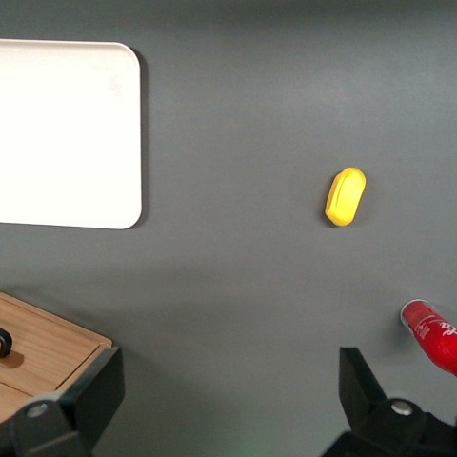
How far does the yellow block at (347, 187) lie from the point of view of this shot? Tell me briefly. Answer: Roughly 49.5 centimetres.
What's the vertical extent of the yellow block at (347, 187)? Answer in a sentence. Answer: Its top is 4.7 centimetres up.
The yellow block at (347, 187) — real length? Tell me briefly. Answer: Roughly 7.9 centimetres.
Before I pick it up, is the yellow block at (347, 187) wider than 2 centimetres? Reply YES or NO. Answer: YES
